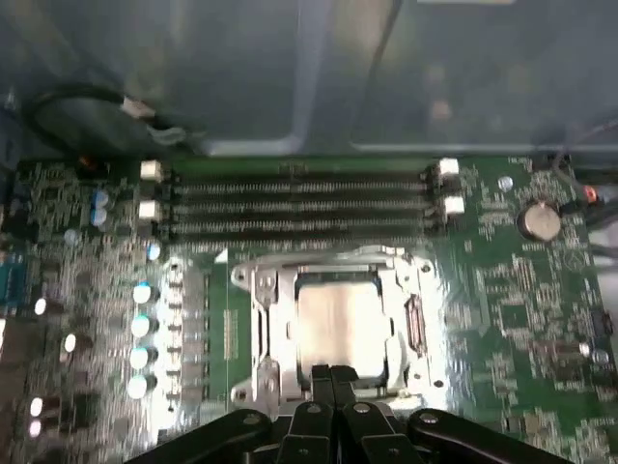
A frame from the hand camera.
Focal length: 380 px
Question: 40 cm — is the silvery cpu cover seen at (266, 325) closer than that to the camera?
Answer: yes

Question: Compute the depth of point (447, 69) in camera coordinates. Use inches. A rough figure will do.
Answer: 6 in

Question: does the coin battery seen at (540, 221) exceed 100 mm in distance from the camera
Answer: yes

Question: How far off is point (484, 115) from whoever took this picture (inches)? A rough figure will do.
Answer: 7 in

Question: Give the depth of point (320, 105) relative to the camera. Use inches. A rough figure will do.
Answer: 6 in

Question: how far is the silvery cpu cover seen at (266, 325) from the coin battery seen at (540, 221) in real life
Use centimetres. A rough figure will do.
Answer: 15 cm

